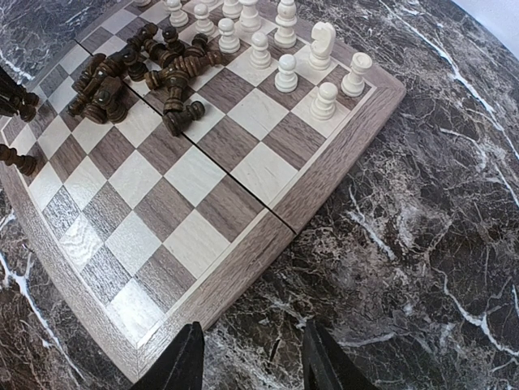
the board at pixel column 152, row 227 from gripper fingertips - 9.9 centimetres
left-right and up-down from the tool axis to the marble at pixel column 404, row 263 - 10.7 centimetres right, 3.1 centimetres down
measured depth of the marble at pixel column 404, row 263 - 17.3 centimetres
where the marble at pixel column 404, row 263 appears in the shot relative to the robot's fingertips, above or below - above
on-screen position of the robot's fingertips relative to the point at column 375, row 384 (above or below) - above
